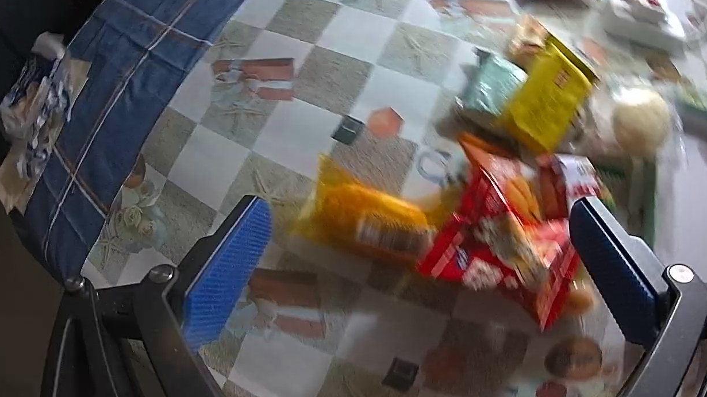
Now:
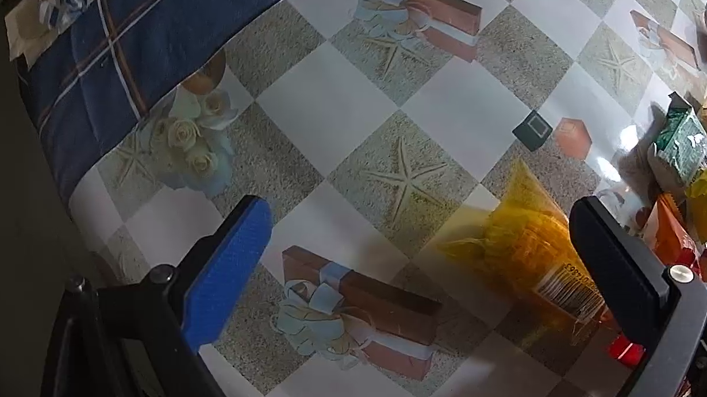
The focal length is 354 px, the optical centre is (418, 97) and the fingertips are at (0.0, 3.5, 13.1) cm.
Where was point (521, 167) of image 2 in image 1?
[324, 158]
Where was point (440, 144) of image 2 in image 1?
[281, 164]
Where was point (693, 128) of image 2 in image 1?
[498, 70]
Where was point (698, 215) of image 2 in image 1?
[521, 139]
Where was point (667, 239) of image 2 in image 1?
[479, 171]
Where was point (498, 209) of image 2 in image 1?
[317, 193]
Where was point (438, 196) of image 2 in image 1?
[289, 199]
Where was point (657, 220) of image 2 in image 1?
[465, 159]
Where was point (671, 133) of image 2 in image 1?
[474, 83]
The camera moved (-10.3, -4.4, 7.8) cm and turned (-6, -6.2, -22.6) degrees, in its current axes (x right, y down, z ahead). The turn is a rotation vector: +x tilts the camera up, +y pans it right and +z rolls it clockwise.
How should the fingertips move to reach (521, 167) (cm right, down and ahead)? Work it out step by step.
Same point in image 1: (324, 158)
Lens distortion: small
Corrected for the turn = (324, 158) rotated by (6, 6.2, 22.6) degrees = (355, 88)
Parallax in x = 355 − 521 = -166 px
Pixels from centre = 355 − 418 = -63 px
Depth = (focal length × move right − pixels from centre × move ahead) ÷ parallax = (354 × (-10.3) − (-63) × 7.8) ÷ (-166) = (-3646.2 − (-491.4)) ÷ (-166) = -3154.8 ÷ (-166) = 19.0 cm
Right of the camera ≈ 5.8 cm
Down from the camera ≈ 3.9 cm
From the fingertips = (right, down, depth) − fingertips = (5.8, 3.9, 19.0) − (0.0, 3.5, 13.1) = (5.8, 0.4, 5.9) cm
If I closed now, would that point be between the fingertips? no
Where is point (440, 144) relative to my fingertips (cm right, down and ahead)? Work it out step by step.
Same point in image 1: (281, 164)
Lens distortion: too large to triangulate
Estimated depth ≈ 21.1 cm
Right of the camera = (x − centre x) × depth ÷ focal length = (440 − 418) × 21.1 ÷ 354 = 1.3 cm
Down from the camera = (y − centre y) × depth ÷ focal length = (144 − 97) × 21.1 ÷ 354 = 2.8 cm
From the fingertips = (right, down, depth) − fingertips = (1.3, 2.8, 21.1) − (0.0, 3.5, 13.1) = (1.3, -0.7, 8.0) cm
If I closed now, would that point be between the fingertips? no
